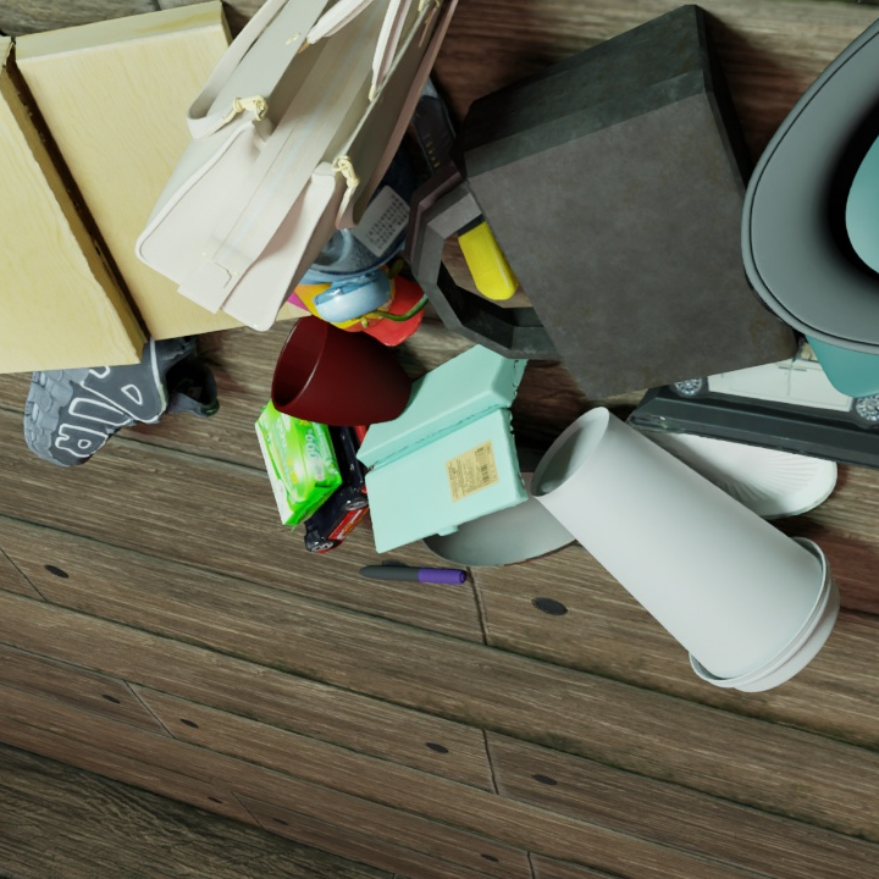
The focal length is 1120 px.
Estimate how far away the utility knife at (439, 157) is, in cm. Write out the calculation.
Edges: (422, 88), (507, 301)
True span parallel to the image plane ≈ 14.1 cm
Span in the image = √((507 - 422)² + (301 - 88)²) = 229 px
Distance = focal length · true span / span in the image = 1120 · 14.1 / 229 = 69.0 cm
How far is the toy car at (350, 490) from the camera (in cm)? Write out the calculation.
Edges: (356, 427), (323, 553)
True span parallel to the image plane ≈ 11.6 cm
Span in the image = √((356 - 323)² + (553 - 427)²) = 130 px
Distance = focal length · true span / span in the image = 1120 · 11.6 / 130 = 99.9 cm
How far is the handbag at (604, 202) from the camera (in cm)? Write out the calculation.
Edges: (549, 67), (639, 391)
True span parallel to the image plane ≈ 18.9 cm
Span in the image = √((639 - 549)² + (391 - 67)²) = 336 px
Distance = focal length · true span / span in the image = 1120 · 18.9 / 336 = 63.0 cm
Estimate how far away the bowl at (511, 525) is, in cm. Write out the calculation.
Edges: (424, 541), (573, 538)
True span parallel to the image plane ≈ 12.2 cm
Span in the image = √((573 - 424)² + (541 - 538)²) = 149 px
Distance = focal length · true span / span in the image = 1120 · 12.2 / 149 = 91.7 cm
